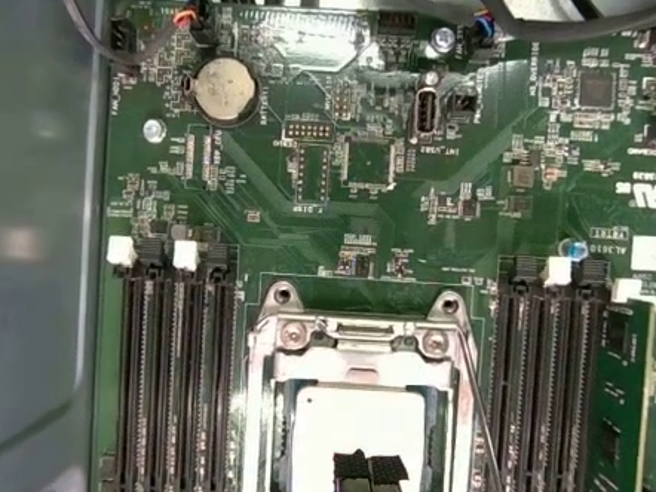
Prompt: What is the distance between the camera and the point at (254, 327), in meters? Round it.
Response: 0.20

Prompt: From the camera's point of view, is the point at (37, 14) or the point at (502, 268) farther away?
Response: point at (502, 268)

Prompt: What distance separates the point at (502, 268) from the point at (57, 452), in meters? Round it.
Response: 0.15

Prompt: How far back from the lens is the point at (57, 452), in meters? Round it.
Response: 0.18

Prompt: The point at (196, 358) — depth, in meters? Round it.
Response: 0.20

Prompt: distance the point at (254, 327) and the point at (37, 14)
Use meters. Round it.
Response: 0.11

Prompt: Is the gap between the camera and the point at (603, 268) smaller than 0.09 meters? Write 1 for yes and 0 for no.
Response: 0

